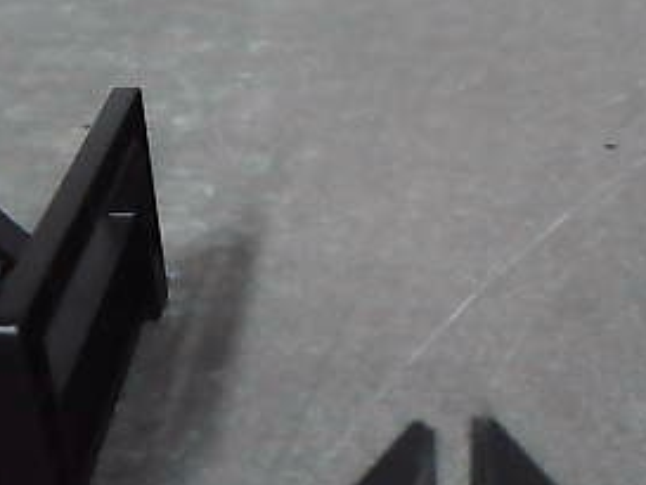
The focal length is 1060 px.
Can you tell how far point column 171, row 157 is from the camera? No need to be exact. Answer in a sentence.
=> Along the camera's viewing axis, point column 171, row 157 is 45 centimetres out.
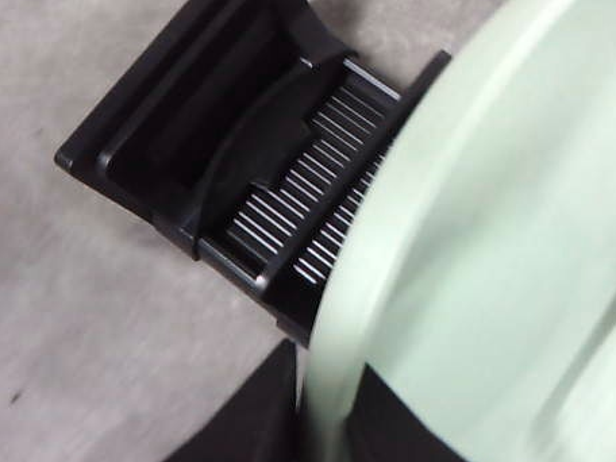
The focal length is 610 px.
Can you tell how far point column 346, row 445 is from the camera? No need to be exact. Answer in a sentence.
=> Along the camera's viewing axis, point column 346, row 445 is 9 centimetres out.
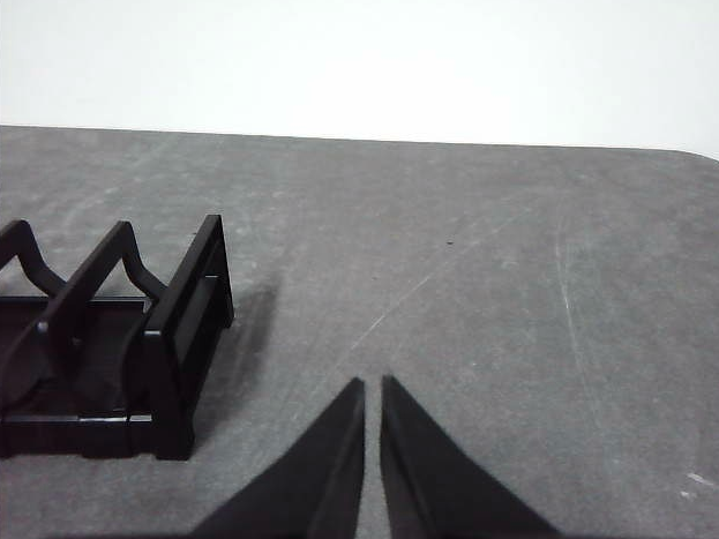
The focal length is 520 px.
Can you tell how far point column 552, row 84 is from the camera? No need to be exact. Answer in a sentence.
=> Along the camera's viewing axis, point column 552, row 84 is 66 centimetres out.
